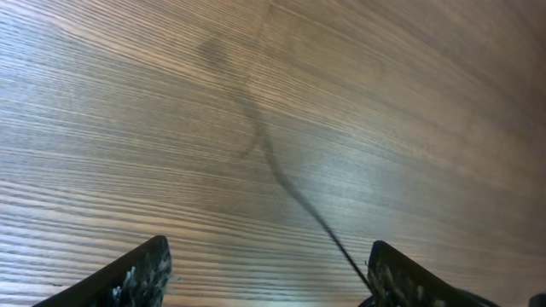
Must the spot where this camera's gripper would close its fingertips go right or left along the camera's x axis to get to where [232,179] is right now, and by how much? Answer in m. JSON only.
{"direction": "left", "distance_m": 0.042}

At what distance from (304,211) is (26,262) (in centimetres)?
26.5

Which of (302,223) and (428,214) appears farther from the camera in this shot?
(428,214)

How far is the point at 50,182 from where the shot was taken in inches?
8.90

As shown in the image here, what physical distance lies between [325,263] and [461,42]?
1.250ft

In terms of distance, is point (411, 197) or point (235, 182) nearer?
point (235, 182)

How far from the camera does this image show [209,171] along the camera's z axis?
28.0 cm

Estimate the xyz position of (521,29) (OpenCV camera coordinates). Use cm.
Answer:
(42.2, -21.3, 46.7)

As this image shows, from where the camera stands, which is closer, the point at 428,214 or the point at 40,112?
the point at 40,112

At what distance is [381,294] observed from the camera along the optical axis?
3.45 inches

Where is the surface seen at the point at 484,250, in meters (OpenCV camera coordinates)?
(0.393, 0.180, 0.511)

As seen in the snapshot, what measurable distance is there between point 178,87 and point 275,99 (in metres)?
0.100

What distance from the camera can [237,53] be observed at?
0.276 m

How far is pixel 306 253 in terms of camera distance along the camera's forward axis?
0.344m

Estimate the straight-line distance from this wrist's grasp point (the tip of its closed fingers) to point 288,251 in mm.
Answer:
252

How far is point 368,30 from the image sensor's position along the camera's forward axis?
13.28 inches

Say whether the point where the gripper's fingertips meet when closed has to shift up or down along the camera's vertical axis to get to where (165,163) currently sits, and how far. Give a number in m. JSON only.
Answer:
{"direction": "up", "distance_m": 0.025}

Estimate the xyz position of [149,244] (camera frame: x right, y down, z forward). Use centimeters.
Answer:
(-3.8, 2.7, 8.4)

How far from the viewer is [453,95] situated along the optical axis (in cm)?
41.8

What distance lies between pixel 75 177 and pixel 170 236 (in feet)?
0.323

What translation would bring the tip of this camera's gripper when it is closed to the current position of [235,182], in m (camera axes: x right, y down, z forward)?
(-0.040, -0.004, 0.197)

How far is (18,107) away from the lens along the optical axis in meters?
0.211

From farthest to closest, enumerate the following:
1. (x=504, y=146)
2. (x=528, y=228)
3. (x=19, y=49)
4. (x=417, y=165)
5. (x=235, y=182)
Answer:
1. (x=528, y=228)
2. (x=504, y=146)
3. (x=417, y=165)
4. (x=235, y=182)
5. (x=19, y=49)

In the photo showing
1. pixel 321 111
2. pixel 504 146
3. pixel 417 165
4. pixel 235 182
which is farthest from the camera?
pixel 504 146

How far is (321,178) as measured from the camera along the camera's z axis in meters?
0.337

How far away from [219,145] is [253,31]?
0.120 m

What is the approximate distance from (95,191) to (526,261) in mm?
799
